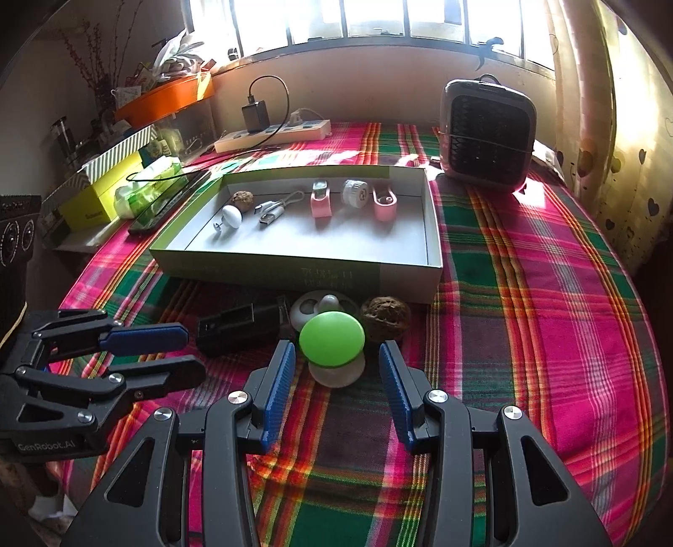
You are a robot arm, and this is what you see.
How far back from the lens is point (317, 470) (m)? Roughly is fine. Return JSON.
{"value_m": 0.11}
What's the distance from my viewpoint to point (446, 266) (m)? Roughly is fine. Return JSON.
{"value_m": 0.19}
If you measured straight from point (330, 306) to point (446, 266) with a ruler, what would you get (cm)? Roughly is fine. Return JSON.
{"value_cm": 10}
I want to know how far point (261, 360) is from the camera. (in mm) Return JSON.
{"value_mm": 156}
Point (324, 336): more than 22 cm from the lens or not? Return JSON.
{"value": false}
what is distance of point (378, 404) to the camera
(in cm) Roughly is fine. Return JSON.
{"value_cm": 13}
